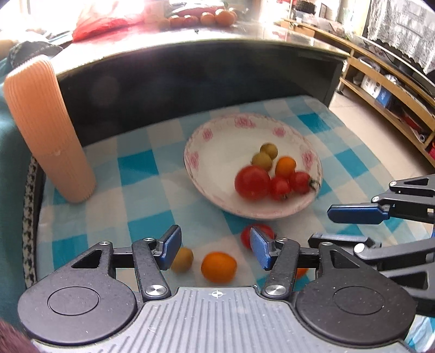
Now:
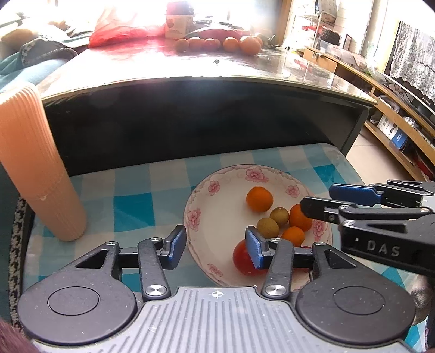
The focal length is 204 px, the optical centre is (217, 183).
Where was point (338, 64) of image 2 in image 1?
[315, 32]
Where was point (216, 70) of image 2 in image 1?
[197, 36]
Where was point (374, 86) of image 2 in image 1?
[353, 49]
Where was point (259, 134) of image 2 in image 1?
[242, 90]
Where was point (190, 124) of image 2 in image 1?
[180, 85]
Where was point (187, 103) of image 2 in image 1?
[175, 67]
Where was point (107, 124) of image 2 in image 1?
[107, 93]
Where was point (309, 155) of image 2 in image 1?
[291, 106]
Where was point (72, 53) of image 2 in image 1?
[58, 49]
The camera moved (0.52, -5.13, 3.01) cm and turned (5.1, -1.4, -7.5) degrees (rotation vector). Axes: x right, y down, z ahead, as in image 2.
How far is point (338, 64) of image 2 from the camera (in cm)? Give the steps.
Same point in image 1: (315, 32)
Lens distortion: too large to triangulate
Depth by eye ≈ 117.3 cm
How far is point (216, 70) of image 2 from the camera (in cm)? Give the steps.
Same point in image 1: (197, 36)
Lens distortion: too large to triangulate
Depth by eye ≈ 23.3 cm
